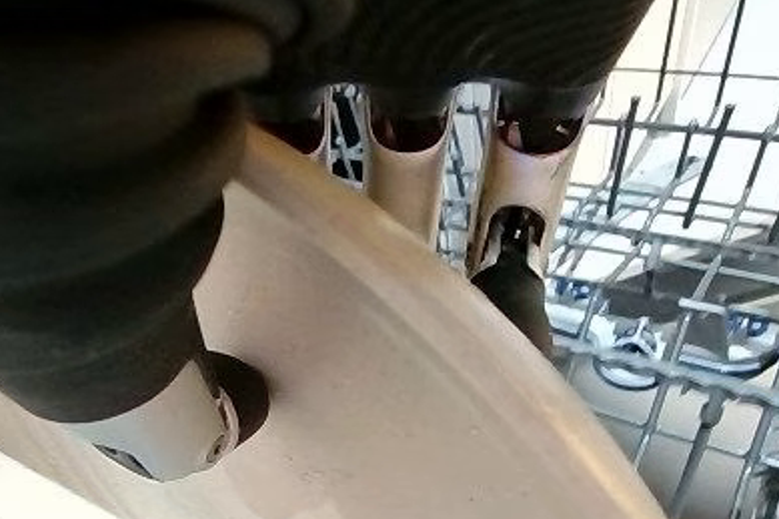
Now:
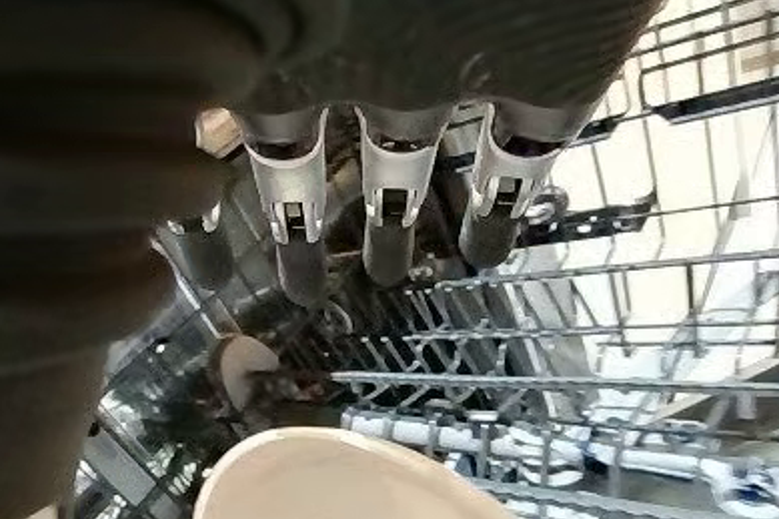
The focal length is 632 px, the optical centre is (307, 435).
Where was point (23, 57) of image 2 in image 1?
on the gripper
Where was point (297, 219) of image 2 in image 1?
moved
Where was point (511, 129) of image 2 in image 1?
on the gripper
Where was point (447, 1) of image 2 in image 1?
on the gripper
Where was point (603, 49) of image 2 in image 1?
on the gripper
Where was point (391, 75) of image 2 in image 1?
on the gripper
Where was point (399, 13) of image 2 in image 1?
on the gripper
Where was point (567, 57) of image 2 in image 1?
on the gripper
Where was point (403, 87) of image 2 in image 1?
on the gripper
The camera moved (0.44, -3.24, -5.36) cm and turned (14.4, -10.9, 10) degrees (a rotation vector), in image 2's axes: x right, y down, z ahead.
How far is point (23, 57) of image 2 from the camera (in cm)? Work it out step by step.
In image 1: it moves with the camera, so can't triangulate
Depth ≈ 4.3 cm
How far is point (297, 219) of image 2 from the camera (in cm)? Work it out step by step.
In image 1: it moved, so can't triangulate
Depth ≈ 17.6 cm
